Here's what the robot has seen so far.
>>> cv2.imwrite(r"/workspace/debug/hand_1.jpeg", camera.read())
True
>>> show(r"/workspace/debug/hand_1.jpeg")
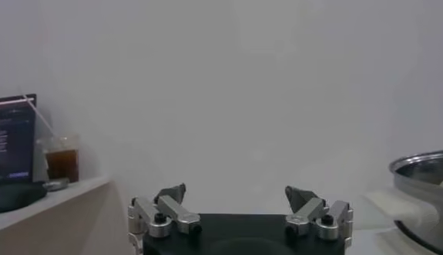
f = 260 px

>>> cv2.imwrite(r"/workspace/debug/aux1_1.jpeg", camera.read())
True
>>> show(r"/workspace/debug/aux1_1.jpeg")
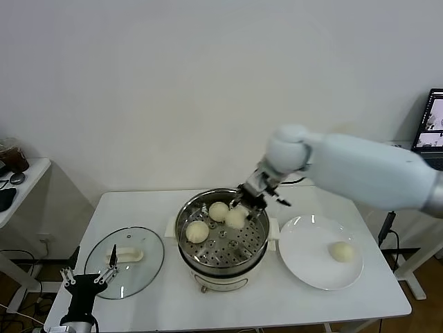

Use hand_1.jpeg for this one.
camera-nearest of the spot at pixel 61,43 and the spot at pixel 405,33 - the spot at pixel 405,33
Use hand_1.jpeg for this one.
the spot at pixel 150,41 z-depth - 70.7 cm
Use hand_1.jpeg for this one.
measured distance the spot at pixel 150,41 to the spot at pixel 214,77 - 20.6 cm
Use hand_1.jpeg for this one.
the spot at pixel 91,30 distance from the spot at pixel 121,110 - 24.3 cm
